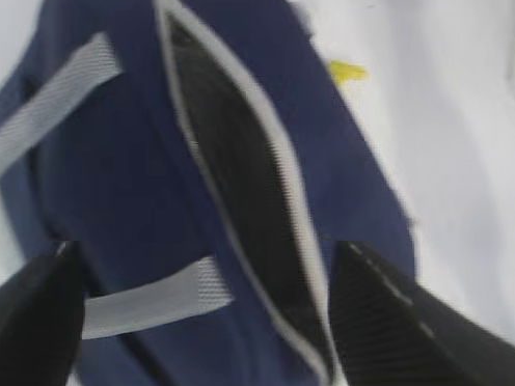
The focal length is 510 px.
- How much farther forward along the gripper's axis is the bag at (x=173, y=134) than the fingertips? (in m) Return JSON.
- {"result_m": 0.089}
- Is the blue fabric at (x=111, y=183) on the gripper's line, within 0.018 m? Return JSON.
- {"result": false}
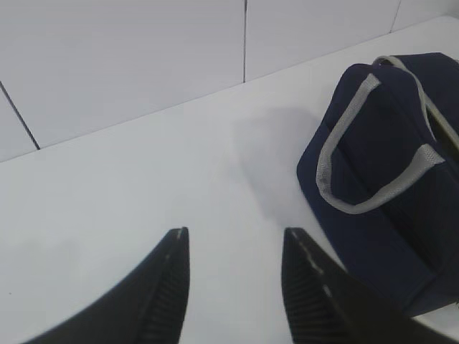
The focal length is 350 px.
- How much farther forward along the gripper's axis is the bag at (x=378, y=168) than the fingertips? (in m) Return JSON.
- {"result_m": 0.230}
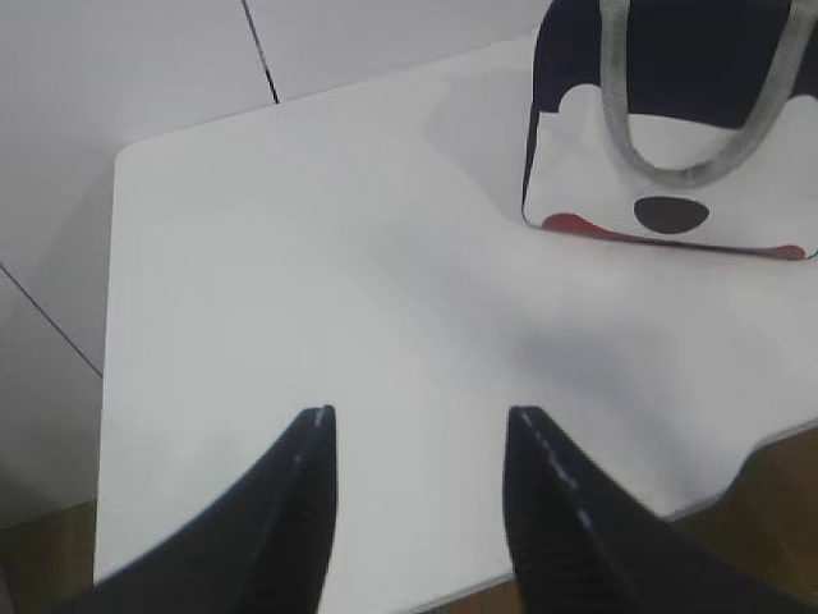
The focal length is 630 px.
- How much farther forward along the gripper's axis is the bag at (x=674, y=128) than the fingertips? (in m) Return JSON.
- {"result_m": 0.357}
